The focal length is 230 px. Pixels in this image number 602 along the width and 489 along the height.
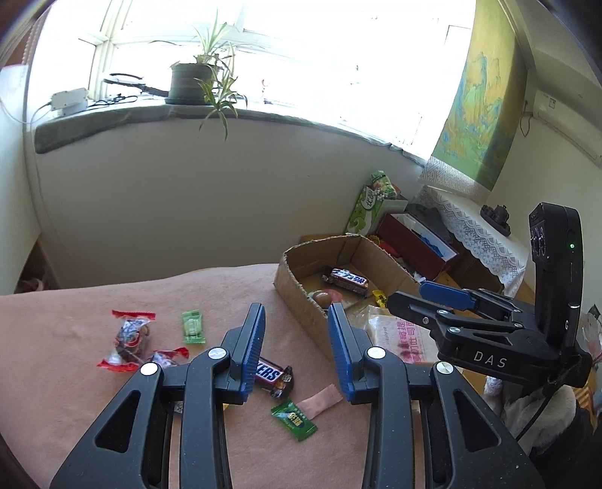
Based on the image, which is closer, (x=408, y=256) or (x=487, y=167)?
(x=408, y=256)

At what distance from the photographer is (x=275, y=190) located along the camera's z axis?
72.3 centimetres

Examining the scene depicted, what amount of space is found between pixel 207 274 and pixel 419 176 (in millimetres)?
1101

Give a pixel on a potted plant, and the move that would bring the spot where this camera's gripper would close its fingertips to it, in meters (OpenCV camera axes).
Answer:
[190,81], offset (-0.263, -0.454, 0.286)

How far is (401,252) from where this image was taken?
0.827m

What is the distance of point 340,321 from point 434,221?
3.674 feet

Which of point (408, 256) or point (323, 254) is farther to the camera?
point (408, 256)

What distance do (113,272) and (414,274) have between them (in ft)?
3.488

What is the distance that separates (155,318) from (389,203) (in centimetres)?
85.6

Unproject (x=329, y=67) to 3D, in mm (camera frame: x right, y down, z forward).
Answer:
(213, -1187, 1154)

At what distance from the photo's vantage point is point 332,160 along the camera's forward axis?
29.35 inches

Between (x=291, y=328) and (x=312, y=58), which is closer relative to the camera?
(x=291, y=328)

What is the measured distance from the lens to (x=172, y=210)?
0.589 m

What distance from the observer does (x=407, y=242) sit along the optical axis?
79.8 centimetres

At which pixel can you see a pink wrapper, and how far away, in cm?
[322, 401], 20.4 cm

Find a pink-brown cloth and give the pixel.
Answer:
(75, 324)

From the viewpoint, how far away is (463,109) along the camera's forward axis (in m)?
0.791

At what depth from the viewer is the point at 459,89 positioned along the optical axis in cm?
69.5

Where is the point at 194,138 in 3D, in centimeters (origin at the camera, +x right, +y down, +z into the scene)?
(-26.0, -28.3, 49.9)

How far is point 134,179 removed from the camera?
476 millimetres
